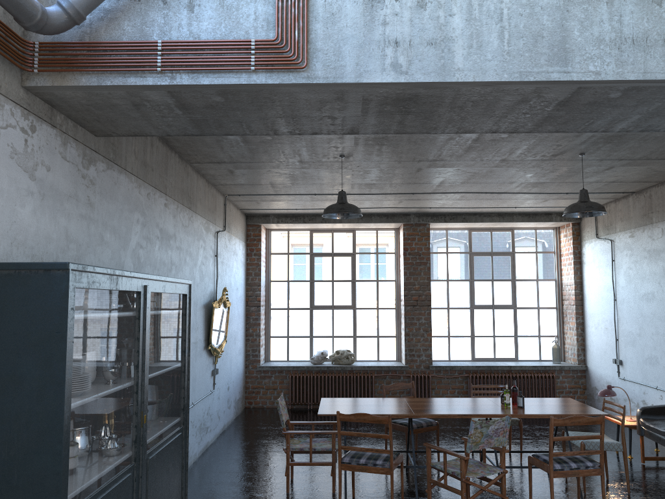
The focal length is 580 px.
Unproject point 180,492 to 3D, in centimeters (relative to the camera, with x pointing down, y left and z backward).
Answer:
(208, 130, -493)

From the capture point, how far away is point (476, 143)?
260 inches

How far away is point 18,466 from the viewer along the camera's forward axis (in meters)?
2.82

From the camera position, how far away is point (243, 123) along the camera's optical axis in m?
4.30

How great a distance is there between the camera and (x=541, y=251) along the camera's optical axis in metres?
12.5

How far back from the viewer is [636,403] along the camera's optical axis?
31.2ft

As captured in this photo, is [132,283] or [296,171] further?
[296,171]

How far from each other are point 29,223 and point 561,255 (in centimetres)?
1106

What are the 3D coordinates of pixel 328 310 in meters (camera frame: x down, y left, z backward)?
(1.32, 0.09, -12.48)

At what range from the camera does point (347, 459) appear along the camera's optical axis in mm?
5843

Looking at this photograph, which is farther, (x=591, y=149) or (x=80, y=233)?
(x=591, y=149)

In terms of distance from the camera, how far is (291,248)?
1262cm

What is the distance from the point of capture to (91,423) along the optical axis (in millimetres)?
3237

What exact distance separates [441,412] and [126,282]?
3.89m

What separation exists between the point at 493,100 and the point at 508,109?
0.24 m

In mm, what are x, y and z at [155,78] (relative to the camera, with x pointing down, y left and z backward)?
(-1052, 1088, -3542)

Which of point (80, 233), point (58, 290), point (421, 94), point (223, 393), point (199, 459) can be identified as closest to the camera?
point (58, 290)

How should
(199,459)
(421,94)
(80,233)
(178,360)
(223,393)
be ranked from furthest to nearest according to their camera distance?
(223,393) → (199,459) → (178,360) → (80,233) → (421,94)

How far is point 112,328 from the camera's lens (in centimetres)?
353

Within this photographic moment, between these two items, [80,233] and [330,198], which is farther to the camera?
[330,198]

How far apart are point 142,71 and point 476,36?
2.06 metres

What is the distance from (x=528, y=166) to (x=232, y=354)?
589 centimetres

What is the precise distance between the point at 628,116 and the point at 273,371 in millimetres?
8830
